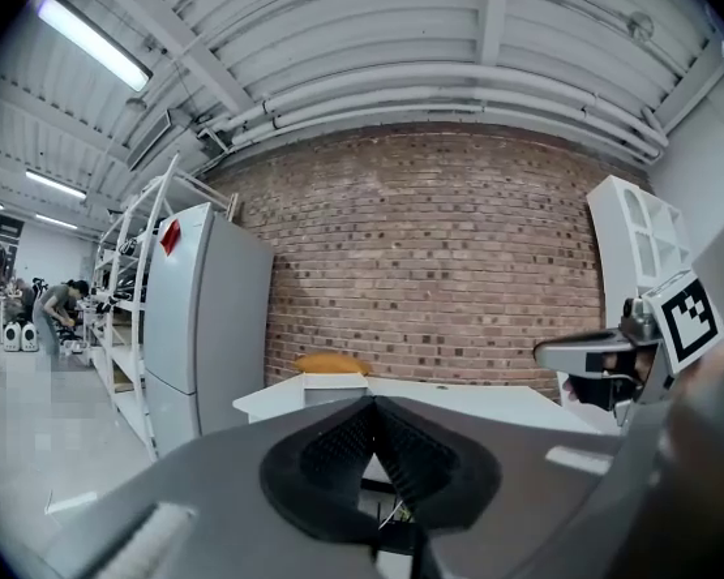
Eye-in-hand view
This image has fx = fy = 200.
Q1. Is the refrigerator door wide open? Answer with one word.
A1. No

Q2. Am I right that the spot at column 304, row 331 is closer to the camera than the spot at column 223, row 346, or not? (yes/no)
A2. no

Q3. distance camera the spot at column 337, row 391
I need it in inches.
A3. 26.5 inches

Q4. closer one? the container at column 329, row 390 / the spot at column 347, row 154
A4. the container at column 329, row 390

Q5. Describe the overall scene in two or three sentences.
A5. A wide-angle view looks out over a gripper's dark jaws toward an indoor workspace with a brick wall and a white ceiling with exposed pipes. A tall refrigerator and metal shelving stand on the left, with a person bending over further back. A white table sits in front of the wall, and a second gripper with a black-and-white square marker is on the right.

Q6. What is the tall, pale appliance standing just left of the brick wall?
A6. A refrigerator

